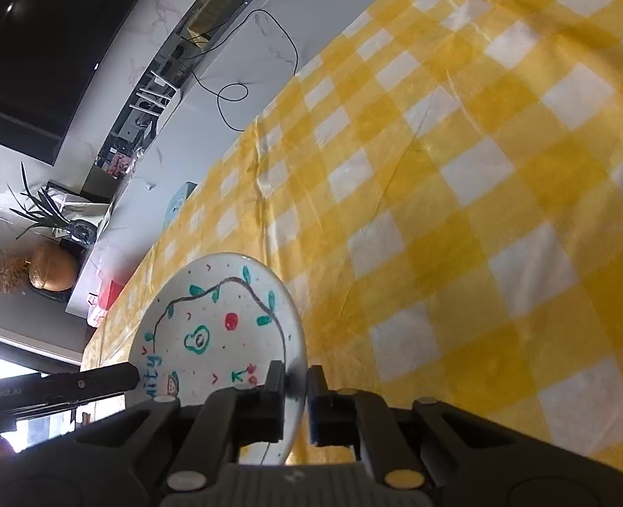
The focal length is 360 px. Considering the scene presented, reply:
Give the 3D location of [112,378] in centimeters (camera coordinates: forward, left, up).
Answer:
(20.1, 12.6, -7.7)

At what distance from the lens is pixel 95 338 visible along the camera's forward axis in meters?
0.623

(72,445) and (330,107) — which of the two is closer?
(72,445)

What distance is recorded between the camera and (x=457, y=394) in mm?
131

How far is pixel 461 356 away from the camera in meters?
0.136

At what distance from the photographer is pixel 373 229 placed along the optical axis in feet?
0.653

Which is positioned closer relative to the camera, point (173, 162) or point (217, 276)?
point (217, 276)

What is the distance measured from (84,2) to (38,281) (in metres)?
1.695

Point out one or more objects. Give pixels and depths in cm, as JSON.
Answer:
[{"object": "wall TV", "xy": [45, 40], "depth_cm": 106.5}]

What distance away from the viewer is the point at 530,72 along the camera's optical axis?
153 millimetres

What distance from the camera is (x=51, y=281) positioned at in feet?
6.429

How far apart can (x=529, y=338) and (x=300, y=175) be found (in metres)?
0.198

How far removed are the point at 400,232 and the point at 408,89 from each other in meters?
0.104

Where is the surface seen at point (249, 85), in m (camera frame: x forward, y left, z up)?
(1.336, 0.235, 0.659)

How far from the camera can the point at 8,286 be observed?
1841mm

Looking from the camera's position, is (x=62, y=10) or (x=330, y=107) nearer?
(x=330, y=107)

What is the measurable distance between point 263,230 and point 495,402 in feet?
0.678

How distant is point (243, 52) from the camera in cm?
123.0
